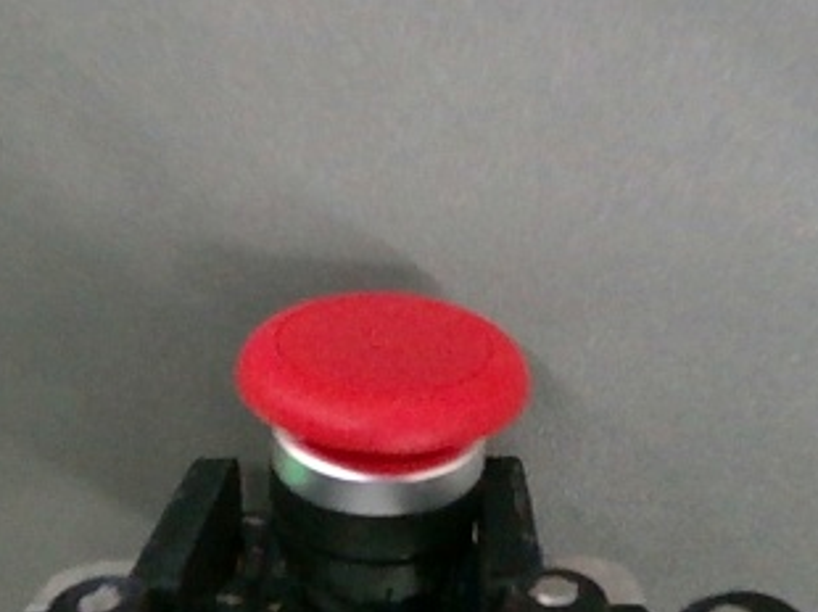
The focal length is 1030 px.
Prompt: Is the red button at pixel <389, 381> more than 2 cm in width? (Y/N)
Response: Y

